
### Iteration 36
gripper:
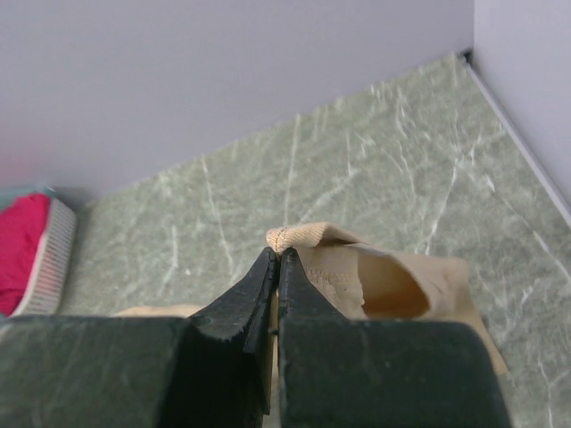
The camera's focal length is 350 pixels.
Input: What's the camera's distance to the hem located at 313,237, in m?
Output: The depth is 0.159 metres.

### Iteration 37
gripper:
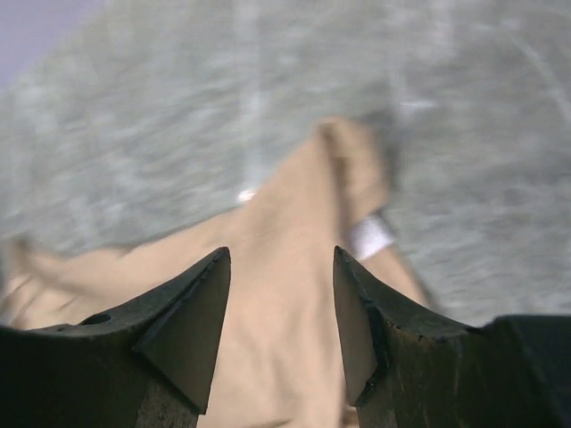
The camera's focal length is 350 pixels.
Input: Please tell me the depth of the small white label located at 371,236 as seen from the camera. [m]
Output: Around 0.251 metres.
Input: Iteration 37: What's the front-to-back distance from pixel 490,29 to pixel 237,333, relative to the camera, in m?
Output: Approximately 0.133 metres.
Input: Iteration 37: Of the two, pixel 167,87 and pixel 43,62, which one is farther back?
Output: Pixel 43,62, by depth.

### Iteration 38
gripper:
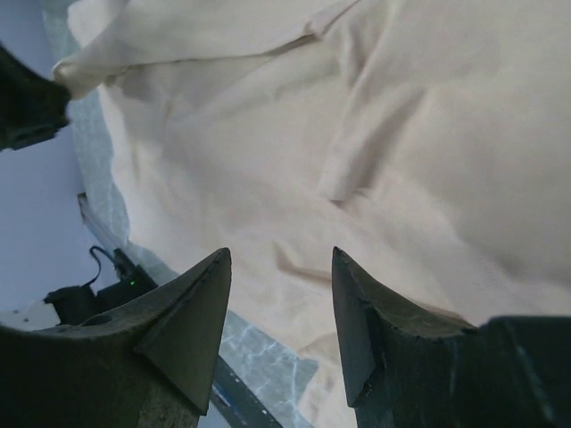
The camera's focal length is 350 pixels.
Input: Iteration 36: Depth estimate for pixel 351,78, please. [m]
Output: Depth: 0.702 metres.

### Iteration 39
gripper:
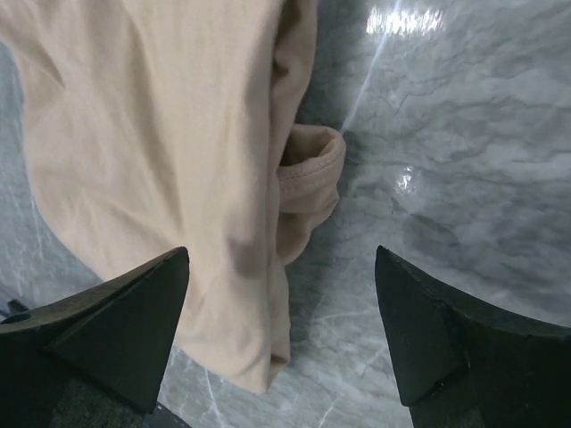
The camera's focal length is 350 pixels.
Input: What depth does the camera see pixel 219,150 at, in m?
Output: 0.146 metres.
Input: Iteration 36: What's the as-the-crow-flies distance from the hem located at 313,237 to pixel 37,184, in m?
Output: It's about 0.933 metres.
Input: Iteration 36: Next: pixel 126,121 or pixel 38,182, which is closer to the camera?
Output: Closer: pixel 126,121
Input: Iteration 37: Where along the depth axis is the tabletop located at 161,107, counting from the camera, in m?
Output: 0.326 metres or so.
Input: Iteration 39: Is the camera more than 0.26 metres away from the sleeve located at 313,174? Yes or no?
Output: no
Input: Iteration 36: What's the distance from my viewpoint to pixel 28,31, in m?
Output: Pixel 28,31 sits about 0.561 metres away.
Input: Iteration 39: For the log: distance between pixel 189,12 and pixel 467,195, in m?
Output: Just about 0.134 metres.
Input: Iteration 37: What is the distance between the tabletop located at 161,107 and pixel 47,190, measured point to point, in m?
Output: Just about 0.236 metres.
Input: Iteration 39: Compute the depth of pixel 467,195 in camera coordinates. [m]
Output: The camera is 0.137 metres from pixel 467,195.
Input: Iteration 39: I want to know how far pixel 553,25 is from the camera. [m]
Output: It's roughly 0.106 metres from the lens.
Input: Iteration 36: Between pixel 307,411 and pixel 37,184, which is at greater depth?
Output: It would be pixel 37,184.
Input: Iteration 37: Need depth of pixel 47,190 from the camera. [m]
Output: I'd estimate 0.445 metres.
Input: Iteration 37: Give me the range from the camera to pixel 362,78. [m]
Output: Approximately 0.234 metres.
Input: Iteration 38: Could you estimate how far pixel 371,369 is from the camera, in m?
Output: Roughly 0.070 metres from the viewpoint.
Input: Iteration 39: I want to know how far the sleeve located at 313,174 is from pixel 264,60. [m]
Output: approx 0.049 metres
